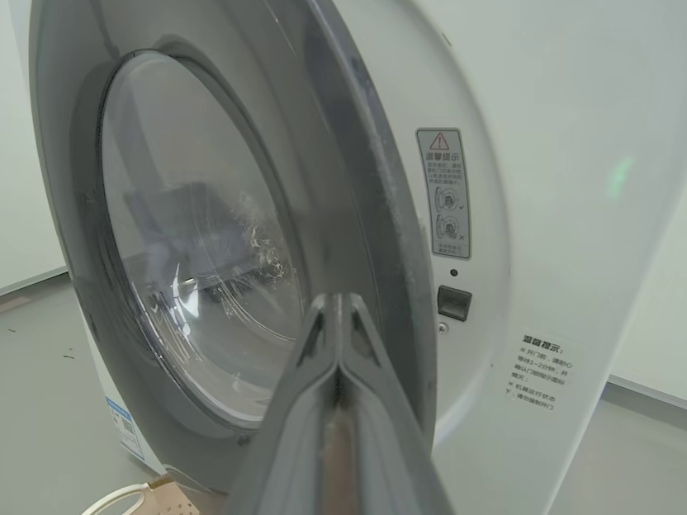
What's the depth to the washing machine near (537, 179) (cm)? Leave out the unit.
20.8

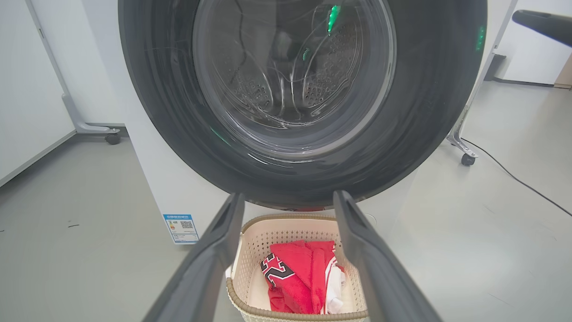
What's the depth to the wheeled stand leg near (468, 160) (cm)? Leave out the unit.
102.8

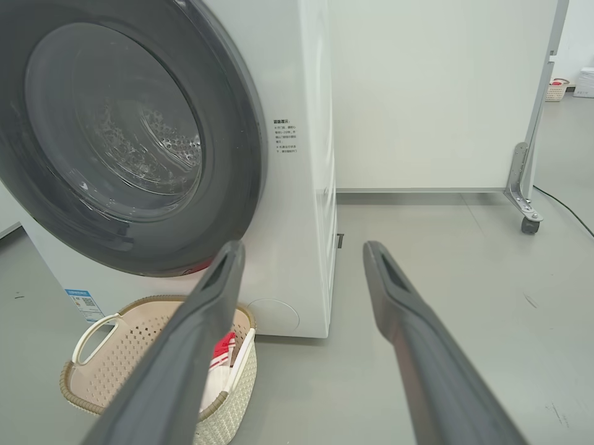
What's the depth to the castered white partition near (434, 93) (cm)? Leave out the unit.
90.4

